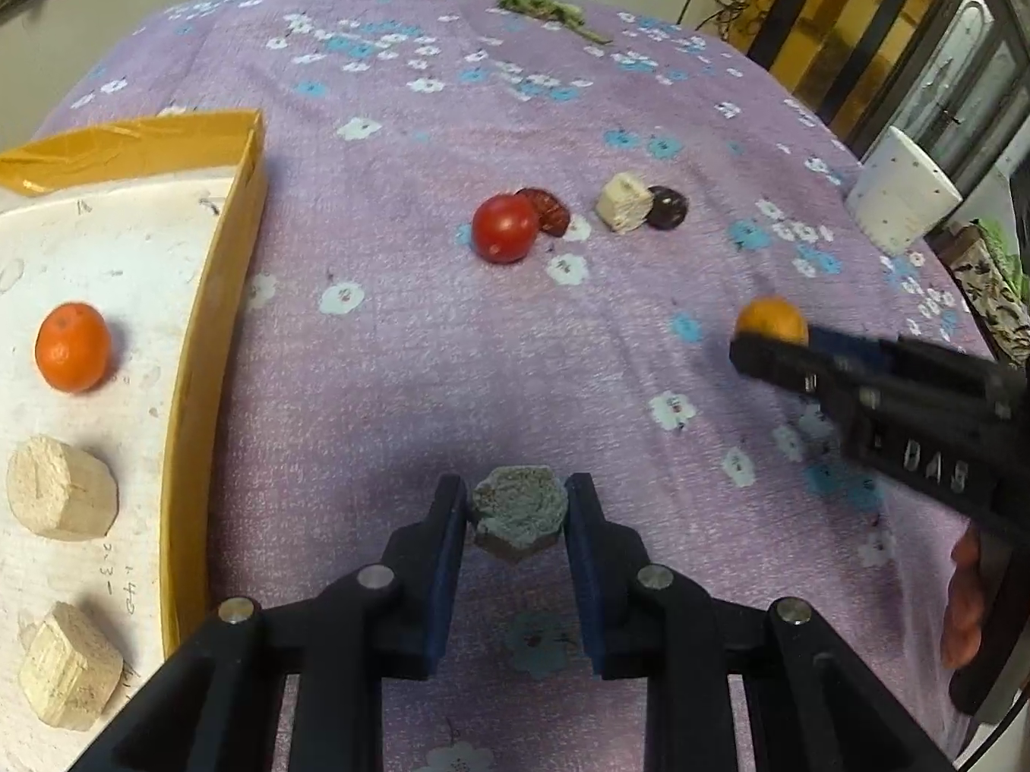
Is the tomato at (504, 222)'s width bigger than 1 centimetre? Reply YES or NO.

YES

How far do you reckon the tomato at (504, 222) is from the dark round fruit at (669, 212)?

approximately 10.2 centimetres

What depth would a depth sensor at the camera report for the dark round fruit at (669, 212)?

approximately 23.3 centimetres

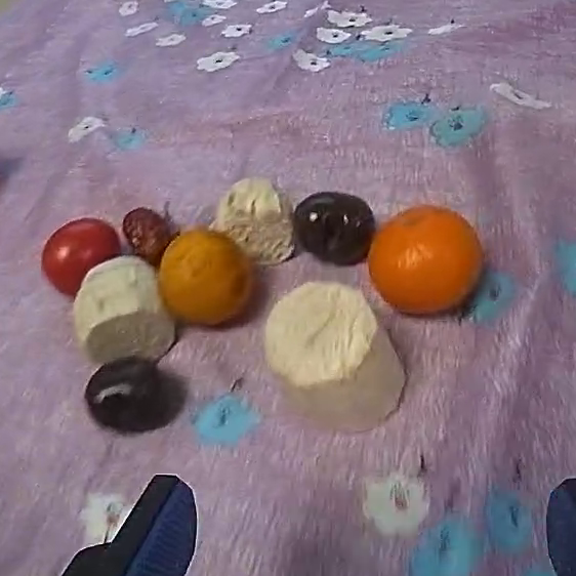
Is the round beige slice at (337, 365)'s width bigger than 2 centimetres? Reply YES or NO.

YES

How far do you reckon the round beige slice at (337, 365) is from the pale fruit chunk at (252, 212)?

approximately 7.4 centimetres

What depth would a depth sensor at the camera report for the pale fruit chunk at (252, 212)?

approximately 21.0 centimetres

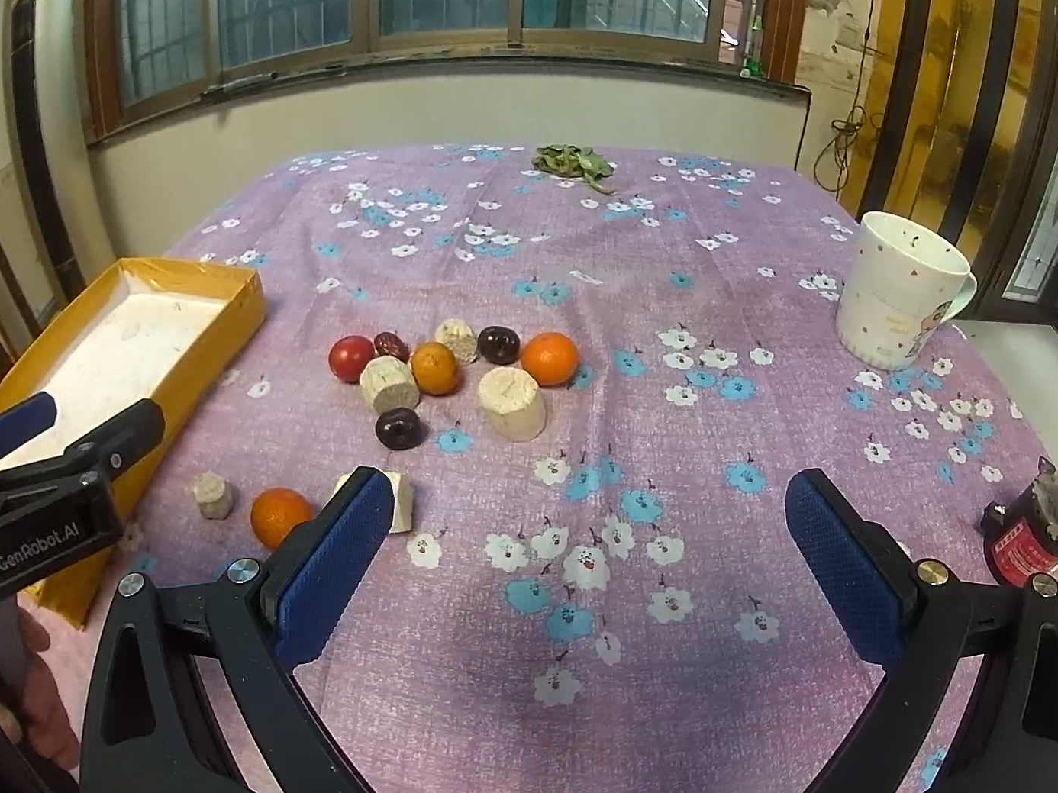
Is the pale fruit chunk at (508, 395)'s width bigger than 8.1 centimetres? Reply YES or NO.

NO

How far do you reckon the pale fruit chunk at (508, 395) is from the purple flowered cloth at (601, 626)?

approximately 13.0 centimetres

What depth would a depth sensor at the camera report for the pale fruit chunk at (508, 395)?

approximately 25.1 centimetres

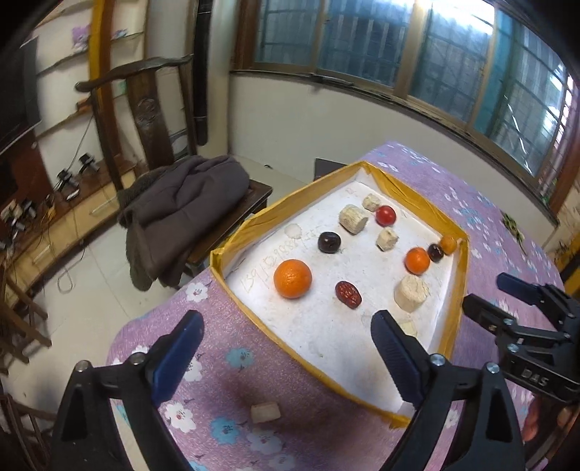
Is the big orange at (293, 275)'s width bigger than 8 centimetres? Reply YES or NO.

NO

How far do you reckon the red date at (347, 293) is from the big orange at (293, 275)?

approximately 5.8 centimetres

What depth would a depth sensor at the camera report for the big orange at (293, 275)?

approximately 18.9 centimetres

